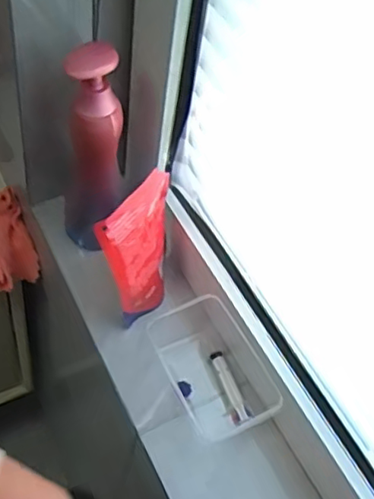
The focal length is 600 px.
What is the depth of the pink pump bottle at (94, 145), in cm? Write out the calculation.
Opposite edges: (94, 41), (95, 250)
Physical span ≈ 20.5 cm
Span in pixels = √((95 − 94)² + (250 − 41)²) = 209 px
Depth = focal length × physical span ÷ span in pixels = 600 × 20.5 ÷ 209 = 58.9 cm
